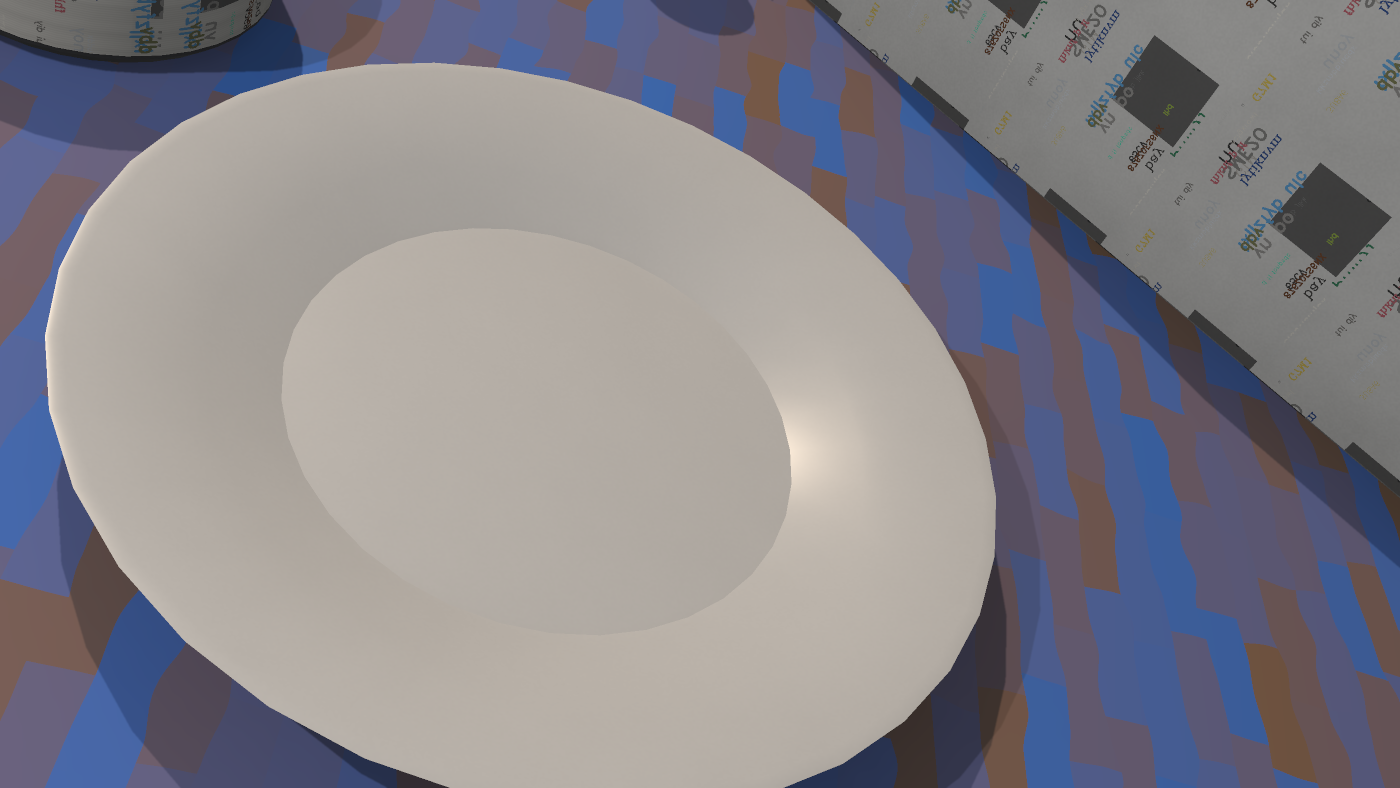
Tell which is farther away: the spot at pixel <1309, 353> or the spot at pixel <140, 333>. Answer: the spot at pixel <1309, 353>
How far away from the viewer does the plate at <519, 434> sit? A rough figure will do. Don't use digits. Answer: twenty-eight centimetres
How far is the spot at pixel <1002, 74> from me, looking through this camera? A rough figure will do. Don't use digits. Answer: forty-one centimetres
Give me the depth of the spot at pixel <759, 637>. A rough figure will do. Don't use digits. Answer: twenty-six centimetres
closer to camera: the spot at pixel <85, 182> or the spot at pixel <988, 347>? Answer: the spot at pixel <85, 182>
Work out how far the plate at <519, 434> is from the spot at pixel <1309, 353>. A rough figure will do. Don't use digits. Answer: twenty-three centimetres
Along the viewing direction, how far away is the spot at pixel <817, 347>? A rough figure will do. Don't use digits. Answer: thirty-two centimetres
